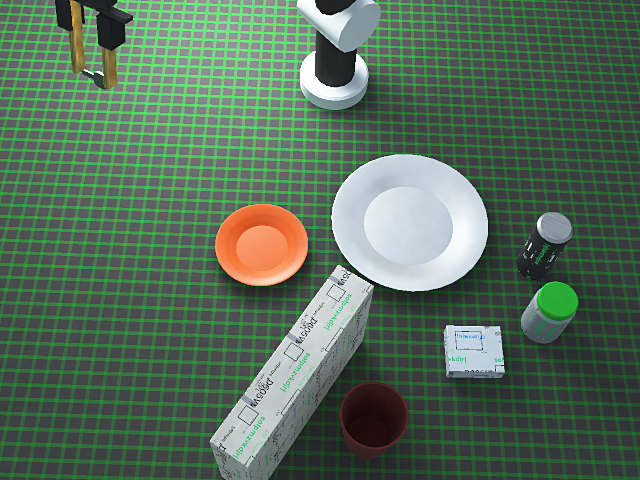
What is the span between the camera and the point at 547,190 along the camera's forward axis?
1.391 m

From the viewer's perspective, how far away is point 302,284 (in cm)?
129.6

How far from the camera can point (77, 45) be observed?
1009mm

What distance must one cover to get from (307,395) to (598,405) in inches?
17.92

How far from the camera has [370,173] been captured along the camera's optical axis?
54.23 inches

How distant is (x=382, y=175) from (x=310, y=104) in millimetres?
197

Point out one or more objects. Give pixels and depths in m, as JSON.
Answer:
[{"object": "plate", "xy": [409, 222], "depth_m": 1.349}, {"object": "box", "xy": [474, 352], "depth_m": 1.221}]

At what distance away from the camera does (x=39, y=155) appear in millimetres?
1393

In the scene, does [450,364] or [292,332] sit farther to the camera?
[450,364]

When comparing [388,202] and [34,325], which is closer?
[34,325]

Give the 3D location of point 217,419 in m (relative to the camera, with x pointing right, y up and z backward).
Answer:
(-0.148, -0.260, -1.191)

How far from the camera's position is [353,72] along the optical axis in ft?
4.710

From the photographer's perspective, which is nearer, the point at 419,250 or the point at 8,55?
the point at 419,250

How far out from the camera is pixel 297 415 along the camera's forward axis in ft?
3.557

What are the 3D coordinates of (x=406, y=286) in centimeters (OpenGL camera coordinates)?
(13.4, -7.2, -127.8)

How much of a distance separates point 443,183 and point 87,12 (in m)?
0.743

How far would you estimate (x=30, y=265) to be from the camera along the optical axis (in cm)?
129.7

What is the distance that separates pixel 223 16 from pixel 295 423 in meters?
0.816
